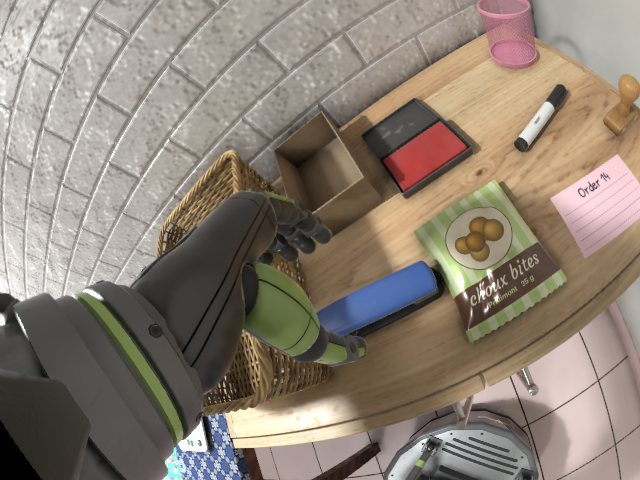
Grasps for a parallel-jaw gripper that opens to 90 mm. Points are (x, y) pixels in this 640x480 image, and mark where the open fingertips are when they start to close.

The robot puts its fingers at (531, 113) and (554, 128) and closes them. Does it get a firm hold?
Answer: Yes

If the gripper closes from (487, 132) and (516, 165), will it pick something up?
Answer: No

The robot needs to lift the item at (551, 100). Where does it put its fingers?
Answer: [[531, 112], [555, 125]]

